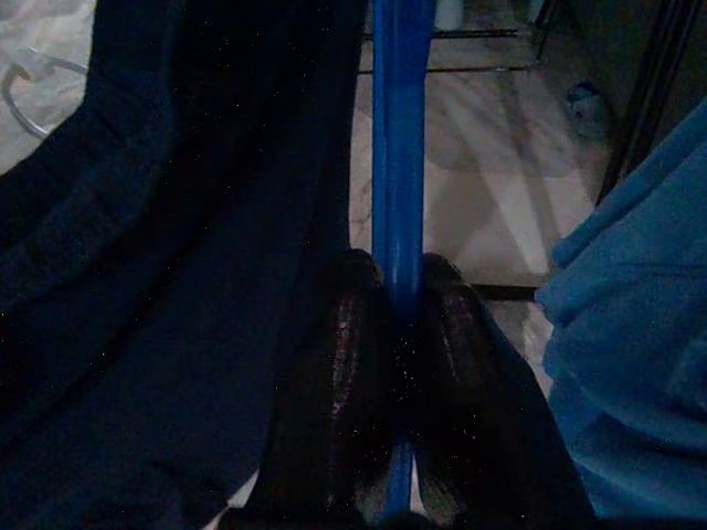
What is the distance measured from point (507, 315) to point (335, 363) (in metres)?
0.752

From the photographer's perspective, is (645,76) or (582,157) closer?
(645,76)

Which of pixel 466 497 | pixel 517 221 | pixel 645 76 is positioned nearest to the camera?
pixel 466 497

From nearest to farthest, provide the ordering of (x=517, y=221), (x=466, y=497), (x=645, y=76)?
(x=466, y=497) < (x=645, y=76) < (x=517, y=221)

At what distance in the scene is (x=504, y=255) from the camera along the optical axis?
813mm

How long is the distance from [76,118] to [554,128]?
974mm

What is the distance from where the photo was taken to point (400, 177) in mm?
75

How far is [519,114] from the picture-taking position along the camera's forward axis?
0.962 meters

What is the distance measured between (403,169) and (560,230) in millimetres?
837

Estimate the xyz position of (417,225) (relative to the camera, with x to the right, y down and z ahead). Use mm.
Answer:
(11, -6, 77)

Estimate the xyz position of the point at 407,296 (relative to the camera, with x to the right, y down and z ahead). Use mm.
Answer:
(9, 6, 77)

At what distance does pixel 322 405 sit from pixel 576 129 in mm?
1022

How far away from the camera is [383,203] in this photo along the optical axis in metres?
0.077

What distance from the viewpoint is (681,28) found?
497mm

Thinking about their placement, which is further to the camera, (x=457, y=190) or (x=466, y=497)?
(x=457, y=190)

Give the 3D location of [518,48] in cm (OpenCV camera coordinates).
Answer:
(39.0, -50.5, 105.7)

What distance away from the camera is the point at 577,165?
0.884m

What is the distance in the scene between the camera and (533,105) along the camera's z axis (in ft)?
3.183

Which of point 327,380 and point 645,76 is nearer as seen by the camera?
point 327,380

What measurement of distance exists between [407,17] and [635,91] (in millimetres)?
644

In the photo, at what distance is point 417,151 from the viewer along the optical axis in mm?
75

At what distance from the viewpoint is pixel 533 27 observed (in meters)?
1.046

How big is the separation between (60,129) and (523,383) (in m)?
0.142
